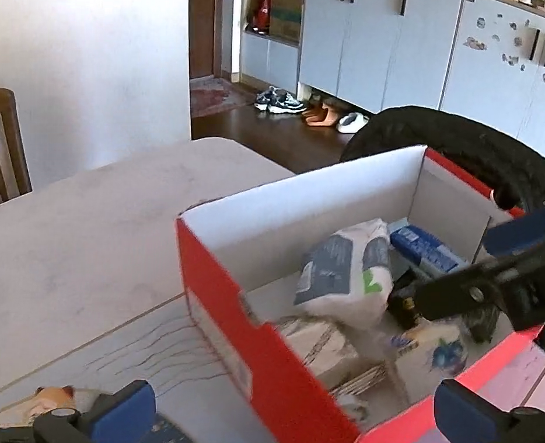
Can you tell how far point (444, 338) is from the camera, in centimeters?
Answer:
30.3 cm
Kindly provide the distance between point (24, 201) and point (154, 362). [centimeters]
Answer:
33.8 cm
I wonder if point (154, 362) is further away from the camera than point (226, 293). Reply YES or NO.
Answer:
YES
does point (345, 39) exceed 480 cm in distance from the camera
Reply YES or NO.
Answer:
NO
